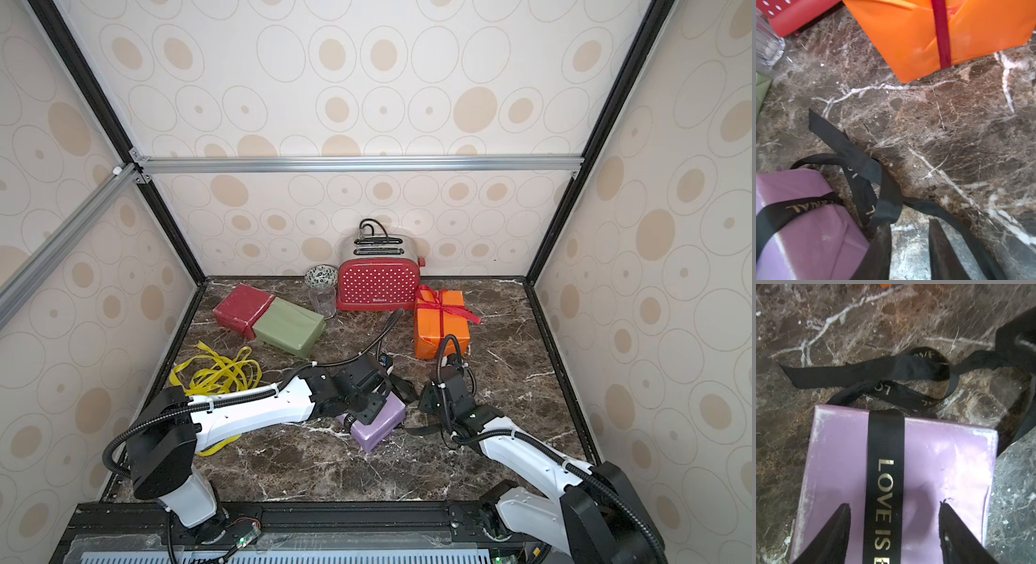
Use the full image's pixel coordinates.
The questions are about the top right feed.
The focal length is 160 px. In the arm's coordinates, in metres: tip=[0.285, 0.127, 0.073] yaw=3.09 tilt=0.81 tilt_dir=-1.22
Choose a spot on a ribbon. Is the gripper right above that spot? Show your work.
Ribbon: at (880, 193)
Spot straight below the gripper: (935, 212)
Error right in the picture ≈ -0.038 m
Error up in the picture ≈ 0.017 m
Picture right, in the arm's axes = (cos(yaw), sin(yaw)) = (cos(3.09), sin(3.09)) = (-0.999, 0.052)
Picture up, in the arm's axes = (-sin(yaw), cos(yaw)) = (-0.052, -0.999)
Move = error right × picture right + error up × picture up = -0.038 × (-0.999, 0.052) + 0.017 × (-0.052, -0.999) = (0.037, -0.019) m
Goal = tip + move = (0.285, 0.127) + (0.037, -0.019) = (0.322, 0.108) m
Length of the move = √(0.037² + (-0.019)²) = 0.042 m
Lined up (within 0.02 m)? 0.042 ≥ 0.02, so no
